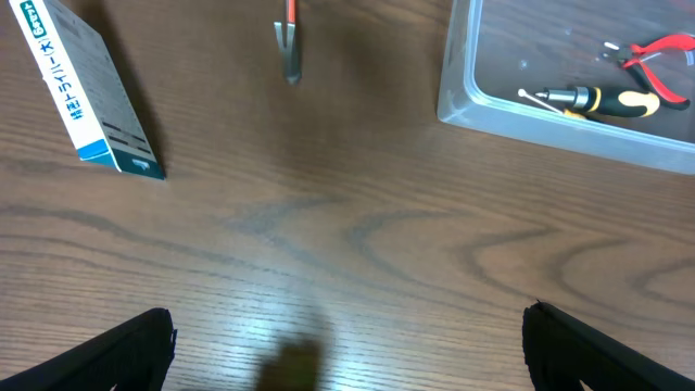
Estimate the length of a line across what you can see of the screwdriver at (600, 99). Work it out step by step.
Real span ≈ 12.1 cm
Endpoints: (537, 92), (659, 106)
Span in the image = sqrt((659 - 537)^2 + (106 - 92)^2) = 123 px
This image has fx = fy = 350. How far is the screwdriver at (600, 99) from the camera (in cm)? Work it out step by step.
Depth = focal length * real span / span in the image = 350 * 12.1 / 123 = 34.4 cm
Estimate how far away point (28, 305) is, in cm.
29.5
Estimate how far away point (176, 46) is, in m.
0.325
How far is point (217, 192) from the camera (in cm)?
32.0
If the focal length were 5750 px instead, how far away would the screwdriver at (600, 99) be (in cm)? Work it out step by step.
Depth = focal length * real span / span in the image = 5750 * 12.1 / 123 = 565.7 cm
